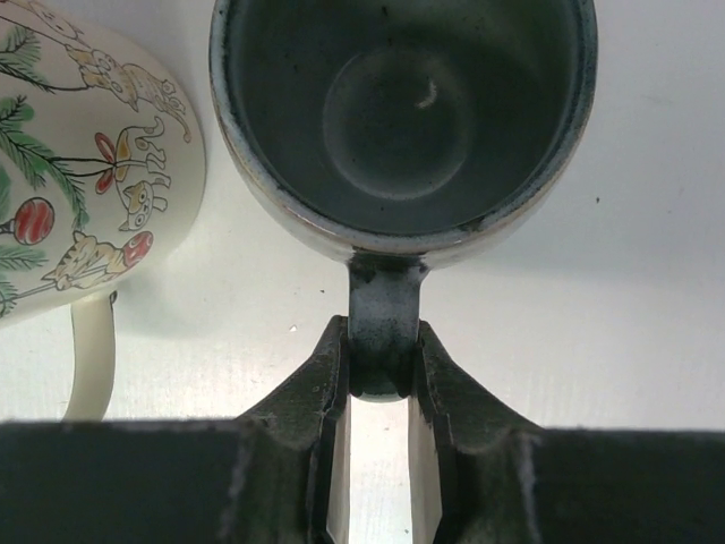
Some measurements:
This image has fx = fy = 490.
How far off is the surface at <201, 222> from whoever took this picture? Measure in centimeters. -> 20.9 cm.
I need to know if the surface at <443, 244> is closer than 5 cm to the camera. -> No.
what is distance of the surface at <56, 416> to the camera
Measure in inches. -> 9.2 in.
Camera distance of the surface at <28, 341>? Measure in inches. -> 9.0 in.
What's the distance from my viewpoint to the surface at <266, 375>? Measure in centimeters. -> 21.6 cm.
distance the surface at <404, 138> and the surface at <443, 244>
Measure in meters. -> 0.046 m.
